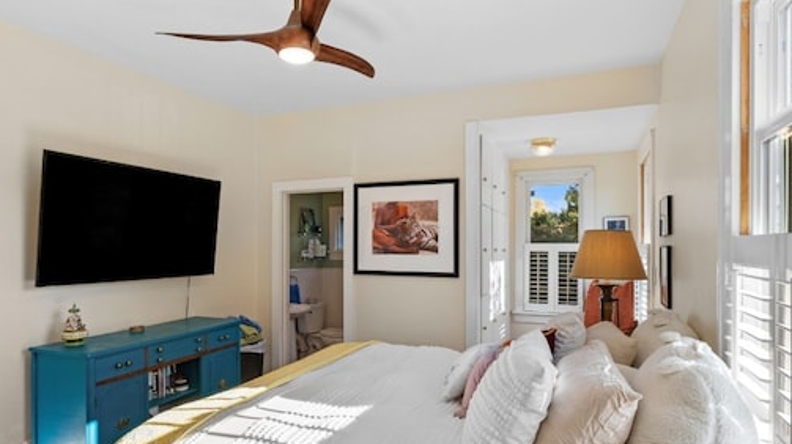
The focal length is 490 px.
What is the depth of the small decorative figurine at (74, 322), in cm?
296.7
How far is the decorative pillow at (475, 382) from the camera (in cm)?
210.7
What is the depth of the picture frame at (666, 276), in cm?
281.2
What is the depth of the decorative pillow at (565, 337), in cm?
214.2
